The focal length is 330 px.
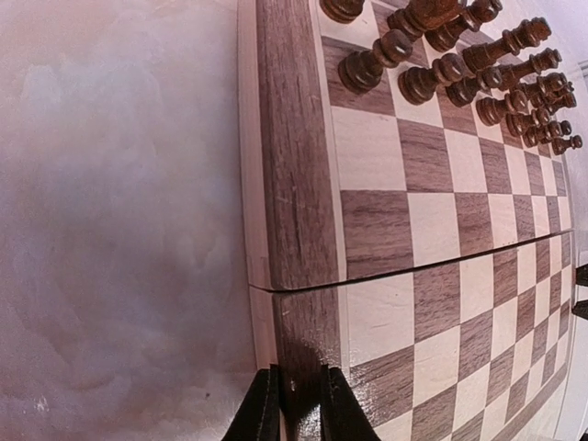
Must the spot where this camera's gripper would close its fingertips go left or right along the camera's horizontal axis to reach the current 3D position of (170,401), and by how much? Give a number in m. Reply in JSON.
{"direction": "left", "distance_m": 0.044}

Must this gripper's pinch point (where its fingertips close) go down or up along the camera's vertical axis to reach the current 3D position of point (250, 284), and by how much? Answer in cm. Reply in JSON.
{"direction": "up", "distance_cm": 2.9}

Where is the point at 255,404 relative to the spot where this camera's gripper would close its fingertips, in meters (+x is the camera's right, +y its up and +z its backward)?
(-0.011, 0.006, 0.023)

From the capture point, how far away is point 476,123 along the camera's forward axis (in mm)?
147

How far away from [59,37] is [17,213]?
6.6cm

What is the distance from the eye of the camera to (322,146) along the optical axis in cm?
10.4

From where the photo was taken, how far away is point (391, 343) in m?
0.110

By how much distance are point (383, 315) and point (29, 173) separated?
13.1 cm

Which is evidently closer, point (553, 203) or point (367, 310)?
point (367, 310)

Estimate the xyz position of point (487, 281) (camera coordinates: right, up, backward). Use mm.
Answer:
(96, -30, -140)

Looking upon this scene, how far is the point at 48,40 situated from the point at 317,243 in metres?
0.124

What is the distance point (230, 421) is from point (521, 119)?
22.4cm

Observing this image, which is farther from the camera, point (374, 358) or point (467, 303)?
point (467, 303)

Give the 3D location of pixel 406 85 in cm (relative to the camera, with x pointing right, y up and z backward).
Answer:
(4.7, 5.8, -12.5)

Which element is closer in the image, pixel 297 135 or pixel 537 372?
pixel 297 135

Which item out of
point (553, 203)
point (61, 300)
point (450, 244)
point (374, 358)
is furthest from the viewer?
point (553, 203)

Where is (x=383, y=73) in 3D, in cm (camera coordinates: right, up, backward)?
(3.6, 6.1, -12.1)

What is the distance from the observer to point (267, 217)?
94mm

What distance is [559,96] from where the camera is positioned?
0.142m

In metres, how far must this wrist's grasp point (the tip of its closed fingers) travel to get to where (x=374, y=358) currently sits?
0.029

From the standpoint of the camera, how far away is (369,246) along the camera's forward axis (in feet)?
0.355

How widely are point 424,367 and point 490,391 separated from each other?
0.227 ft

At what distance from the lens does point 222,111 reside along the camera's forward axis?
0.367 ft

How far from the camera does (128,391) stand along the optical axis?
0.291ft

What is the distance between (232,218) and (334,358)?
2.30 inches

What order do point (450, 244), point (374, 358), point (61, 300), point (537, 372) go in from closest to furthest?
point (61, 300) < point (374, 358) < point (450, 244) < point (537, 372)

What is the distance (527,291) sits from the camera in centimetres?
16.2
